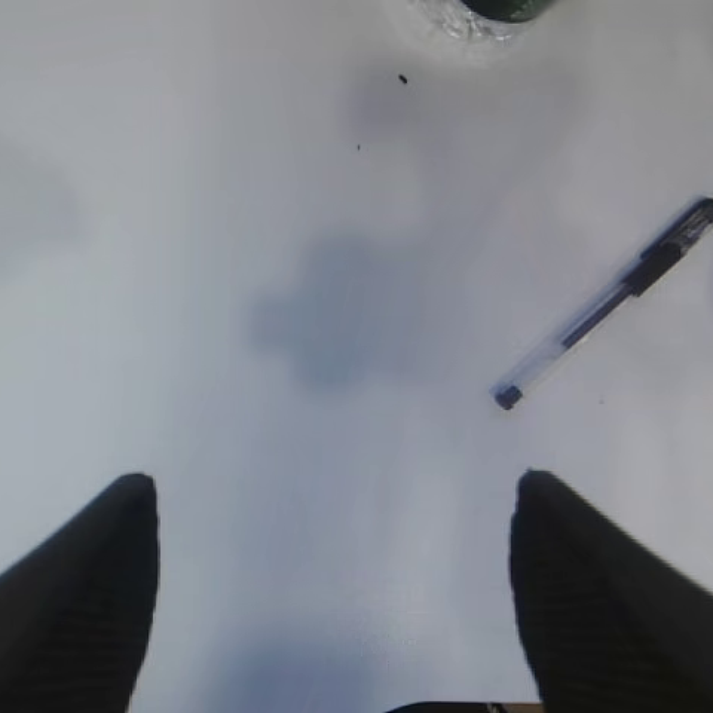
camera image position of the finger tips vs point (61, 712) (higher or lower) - Higher
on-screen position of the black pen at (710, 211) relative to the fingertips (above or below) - Above
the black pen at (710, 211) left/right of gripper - Right
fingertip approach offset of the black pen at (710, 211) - 0.246 m
